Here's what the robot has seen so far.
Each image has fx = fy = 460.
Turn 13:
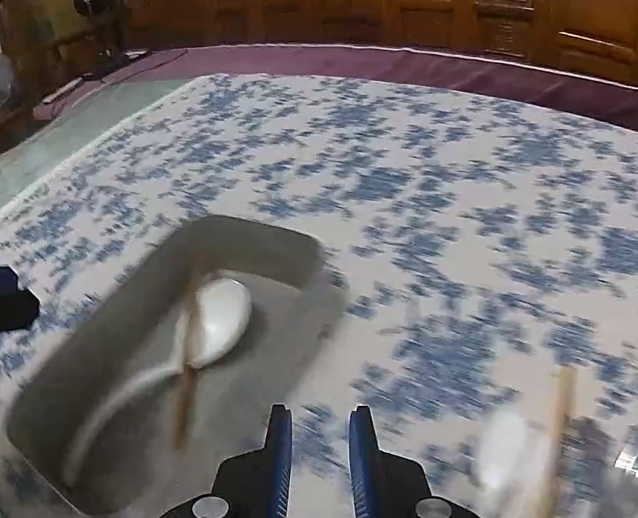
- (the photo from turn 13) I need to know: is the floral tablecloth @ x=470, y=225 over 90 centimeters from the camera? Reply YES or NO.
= NO
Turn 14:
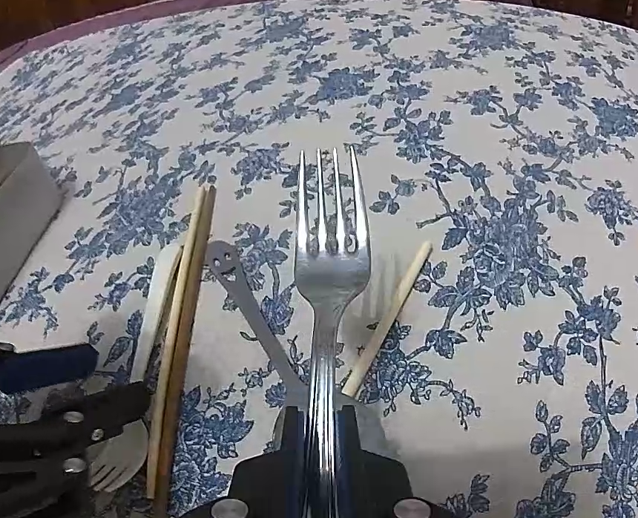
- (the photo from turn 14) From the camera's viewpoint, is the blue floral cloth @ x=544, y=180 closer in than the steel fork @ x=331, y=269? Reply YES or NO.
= NO
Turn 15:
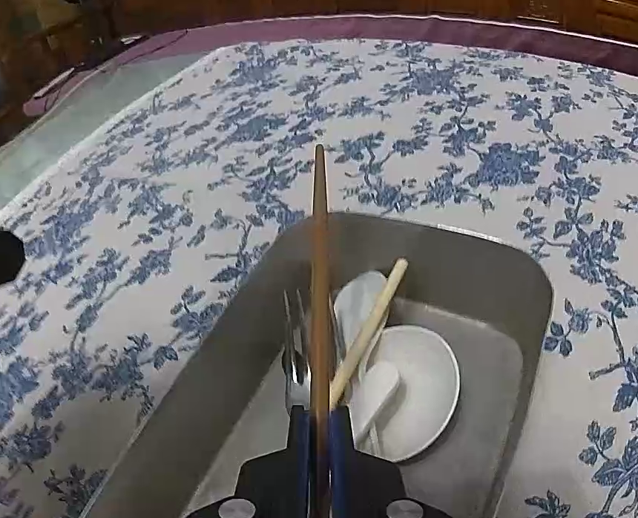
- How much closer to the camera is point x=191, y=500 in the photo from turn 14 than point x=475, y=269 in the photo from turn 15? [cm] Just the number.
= 3
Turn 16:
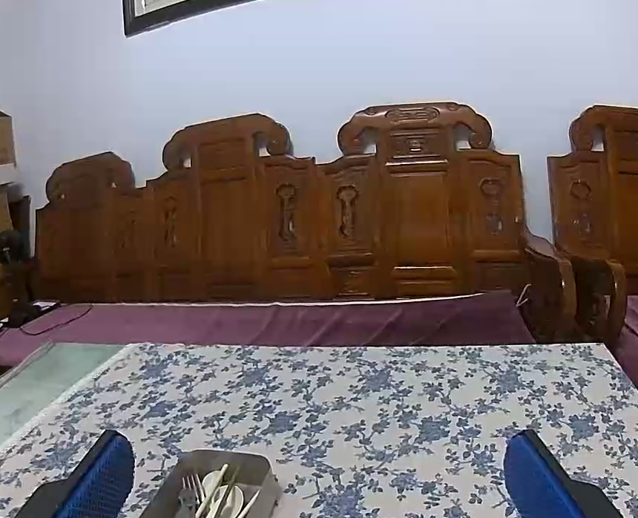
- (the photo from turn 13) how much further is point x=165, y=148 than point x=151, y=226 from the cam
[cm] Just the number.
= 14
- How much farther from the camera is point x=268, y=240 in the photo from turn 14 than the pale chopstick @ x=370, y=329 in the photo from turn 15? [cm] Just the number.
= 7
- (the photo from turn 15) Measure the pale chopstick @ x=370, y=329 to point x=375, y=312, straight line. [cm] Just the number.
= 1
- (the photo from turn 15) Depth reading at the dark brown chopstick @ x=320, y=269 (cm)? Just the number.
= 15
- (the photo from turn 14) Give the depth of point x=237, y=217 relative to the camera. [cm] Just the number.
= 27
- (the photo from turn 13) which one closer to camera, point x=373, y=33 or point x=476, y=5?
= point x=476, y=5
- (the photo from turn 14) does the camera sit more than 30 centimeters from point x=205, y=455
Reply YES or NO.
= NO
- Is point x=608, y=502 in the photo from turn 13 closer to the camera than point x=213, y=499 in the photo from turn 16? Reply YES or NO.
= YES
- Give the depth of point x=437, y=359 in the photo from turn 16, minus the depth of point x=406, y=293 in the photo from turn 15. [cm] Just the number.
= 60
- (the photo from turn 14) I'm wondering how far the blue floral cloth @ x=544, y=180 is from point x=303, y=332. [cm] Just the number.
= 18
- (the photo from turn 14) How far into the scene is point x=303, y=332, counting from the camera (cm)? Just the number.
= 21
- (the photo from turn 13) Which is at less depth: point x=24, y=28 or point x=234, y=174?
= point x=234, y=174
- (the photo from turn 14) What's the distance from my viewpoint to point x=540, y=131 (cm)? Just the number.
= 30
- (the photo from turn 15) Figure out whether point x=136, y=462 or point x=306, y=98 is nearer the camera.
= point x=136, y=462
